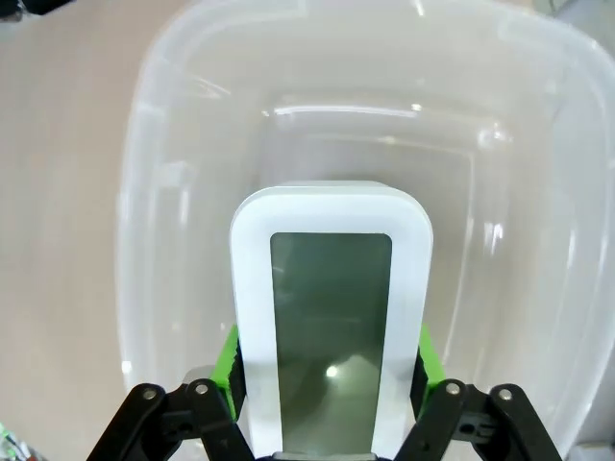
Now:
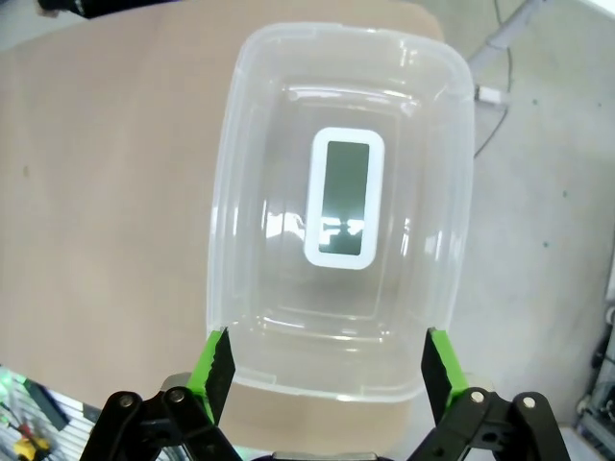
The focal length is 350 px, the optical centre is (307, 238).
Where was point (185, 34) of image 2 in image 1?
[127, 29]
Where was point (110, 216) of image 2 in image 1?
[56, 295]
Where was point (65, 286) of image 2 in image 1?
[30, 364]
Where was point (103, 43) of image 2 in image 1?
[36, 55]
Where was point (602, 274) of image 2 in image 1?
out of view
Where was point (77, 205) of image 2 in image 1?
[23, 274]
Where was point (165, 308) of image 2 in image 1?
hidden
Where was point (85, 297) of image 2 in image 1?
[50, 380]
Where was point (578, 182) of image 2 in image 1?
out of view
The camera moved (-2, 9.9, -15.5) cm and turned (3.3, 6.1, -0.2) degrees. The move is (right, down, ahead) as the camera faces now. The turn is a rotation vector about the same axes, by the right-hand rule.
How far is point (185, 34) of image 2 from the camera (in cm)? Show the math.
Same point in image 1: (127, 29)
Lens distortion: too large to triangulate
Estimated depth ≈ 37.8 cm
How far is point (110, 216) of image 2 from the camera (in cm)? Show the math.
Same point in image 1: (56, 295)
Lens distortion: too large to triangulate
Estimated depth ≈ 40.2 cm
